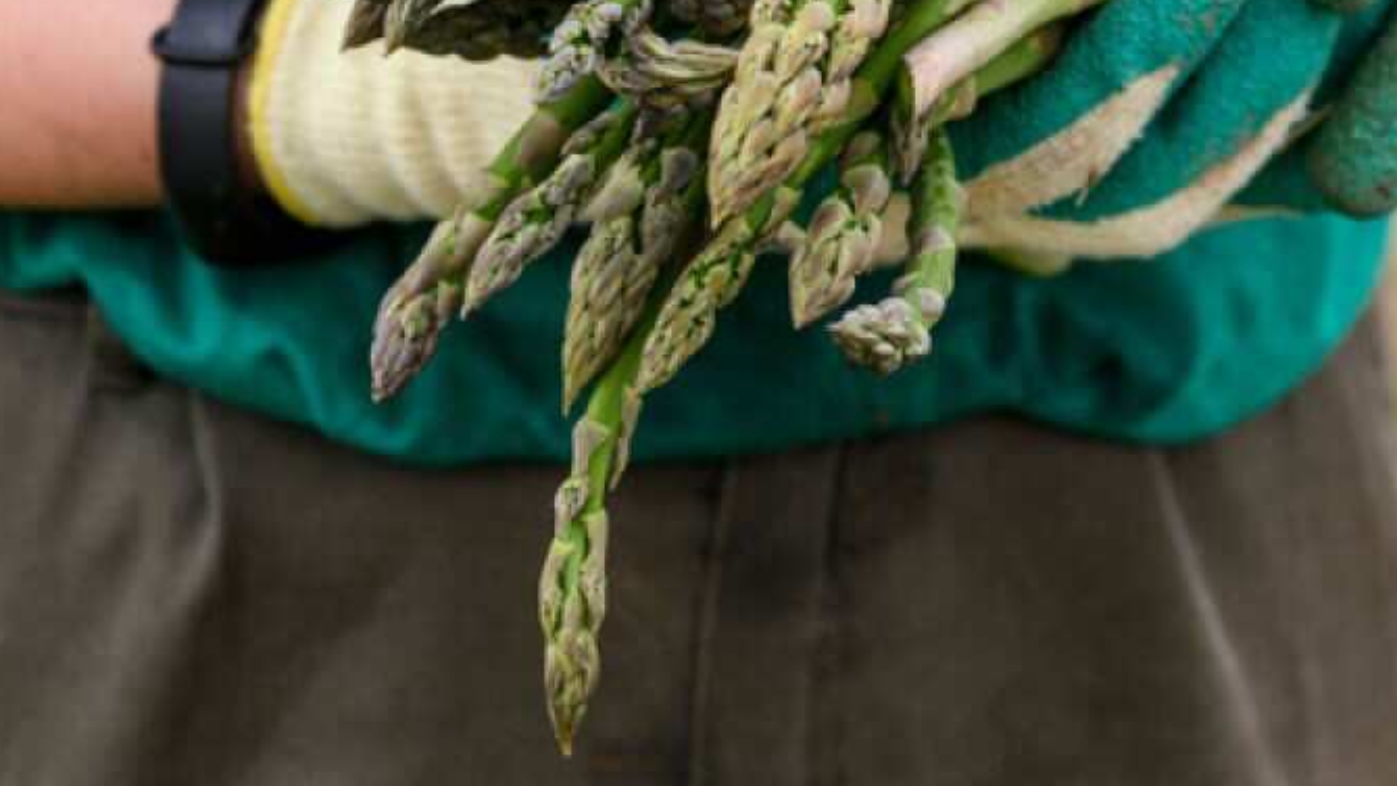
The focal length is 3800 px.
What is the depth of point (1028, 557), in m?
0.728
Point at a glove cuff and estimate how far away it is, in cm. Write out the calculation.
Pixel: (370, 119)
Edges: (247, 88), (497, 149)
Span in pixels = √((497 − 247)² + (149 − 88)²) = 257 px
Actual span ≈ 4.5 cm
Depth = focal length × actual span / span in pixels = 3800 × 4.5 / 257 = 66.5 cm
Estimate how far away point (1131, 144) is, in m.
0.680
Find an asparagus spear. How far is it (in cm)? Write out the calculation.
Pixel: (918, 276)
Edges: (876, 372), (956, 157)
Span in pixels = √((956 − 876)² + (372 − 157)²) = 229 px
Actual span ≈ 3.7 cm
Depth = focal length × actual span / span in pixels = 3800 × 3.7 / 229 = 61.4 cm
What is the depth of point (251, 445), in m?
0.695
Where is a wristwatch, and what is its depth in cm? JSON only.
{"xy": [213, 111], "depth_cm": 66.9}
